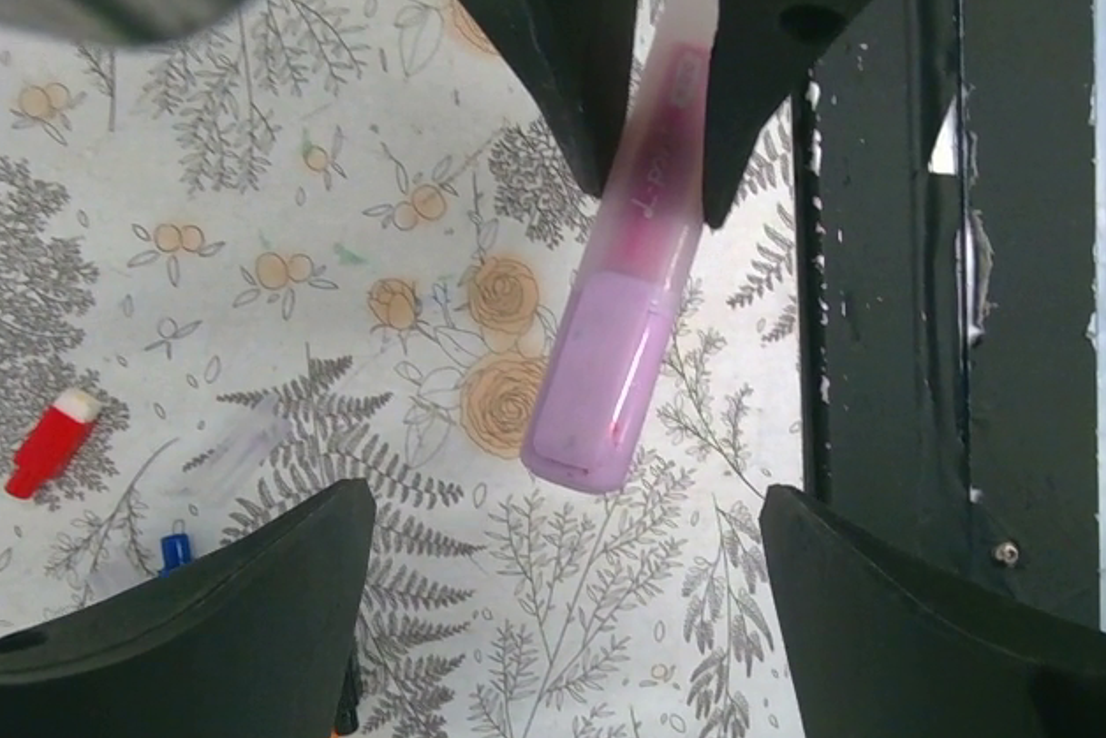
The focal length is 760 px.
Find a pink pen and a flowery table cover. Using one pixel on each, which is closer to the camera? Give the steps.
Pink pen: at (617, 328), depth ≈ 15.7 cm
Flowery table cover: at (258, 210), depth ≈ 26.7 cm
Comparison: 15.7 < 26.7
Answer: pink pen
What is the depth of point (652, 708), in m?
0.301
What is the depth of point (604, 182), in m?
0.166
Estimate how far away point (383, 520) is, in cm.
28.1
